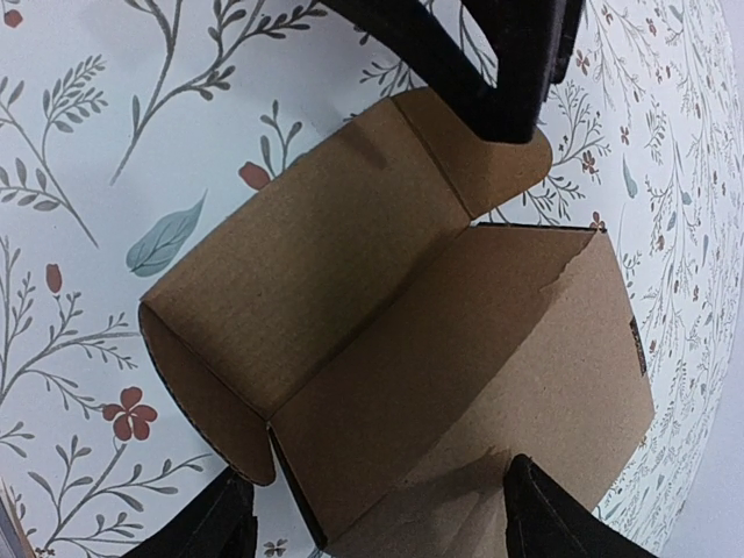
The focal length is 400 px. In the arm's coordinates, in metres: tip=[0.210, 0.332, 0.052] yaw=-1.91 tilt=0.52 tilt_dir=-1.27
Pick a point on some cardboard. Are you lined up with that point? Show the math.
Cardboard: at (407, 348)
Where the gripper would land: (378, 481)
Error right in the picture ≈ 0.017 m
Error up in the picture ≈ 0.030 m
Picture right, in the arm's axes = (cos(yaw), sin(yaw)) = (cos(-1.91), sin(-1.91)) = (-0.333, -0.943)
Picture up, in the arm's axes = (-sin(yaw), cos(yaw)) = (0.943, -0.333)
Move = error right · picture right + error up · picture up = 0.017 · (-0.333, -0.943) + 0.030 · (0.943, -0.333) = (0.023, -0.026) m
New position = tip + move = (0.210, 0.332) + (0.023, -0.026) = (0.233, 0.306) m
Distance to move = √(0.023² + (-0.026)²) = 0.035 m
Lined up (within 0.02 m)? 0.035 ≥ 0.02, so no
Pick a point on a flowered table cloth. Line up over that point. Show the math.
Flowered table cloth: at (151, 113)
Where the gripper would land: (378, 481)
Error right in the picture ≈ -0.052 m
Error up in the picture ≈ 0.102 m
Picture right, in the arm's axes = (cos(yaw), sin(yaw)) = (cos(-1.91), sin(-1.91)) = (-0.333, -0.943)
Picture up, in the arm's axes = (-sin(yaw), cos(yaw)) = (0.943, -0.333)
Move = error right · picture right + error up · picture up = -0.052 · (-0.333, -0.943) + 0.102 · (0.943, -0.333) = (0.114, 0.015) m
New position = tip + move = (0.210, 0.332) + (0.114, 0.015) = (0.324, 0.347) m
Distance to move = √(0.114² + 0.015²) = 0.115 m
Lined up to begin with (within 0.02 m)? 0.115 ≥ 0.02, so no
